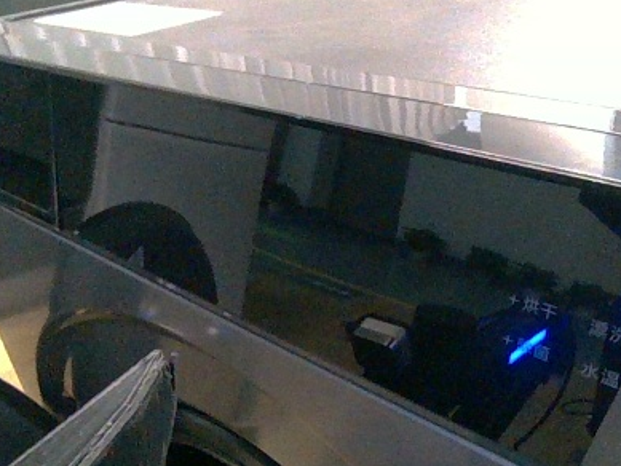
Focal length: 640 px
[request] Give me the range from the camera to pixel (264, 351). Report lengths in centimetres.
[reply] Around 28.7 cm.
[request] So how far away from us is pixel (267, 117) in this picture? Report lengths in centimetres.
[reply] I'd say 23.1 cm.
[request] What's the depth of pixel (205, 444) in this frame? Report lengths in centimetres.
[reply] Around 39.2 cm.
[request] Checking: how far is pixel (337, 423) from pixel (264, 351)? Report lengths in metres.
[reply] Just about 0.045 m.
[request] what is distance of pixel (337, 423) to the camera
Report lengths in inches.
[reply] Pixel (337, 423) sits about 10.7 in away.
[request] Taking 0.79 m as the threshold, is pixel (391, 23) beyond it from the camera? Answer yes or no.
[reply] No.
